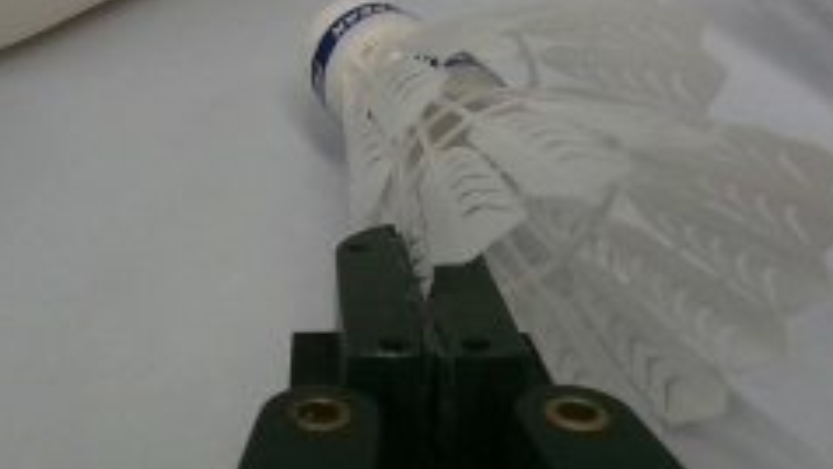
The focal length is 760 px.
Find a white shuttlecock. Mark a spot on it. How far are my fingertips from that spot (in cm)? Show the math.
Where the fingertips would meet: pixel (394, 288), depth ≈ 11.2 cm
White shuttlecock: pixel (540, 145), depth ≈ 8.8 cm
Forward = object depth - fingertip depth = 8.8 - 11.2 = -2.4 cm
Right of the fingertips ≈ 1.5 cm
Down from the fingertips ≈ -1.8 cm
Distance = √(forward² + right² + down²) = √((-2.4)² + 1.5² + (-1.8)²) = 3.4 cm
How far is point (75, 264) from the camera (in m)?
0.153
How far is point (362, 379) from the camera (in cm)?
7.5
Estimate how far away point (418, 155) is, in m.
0.098
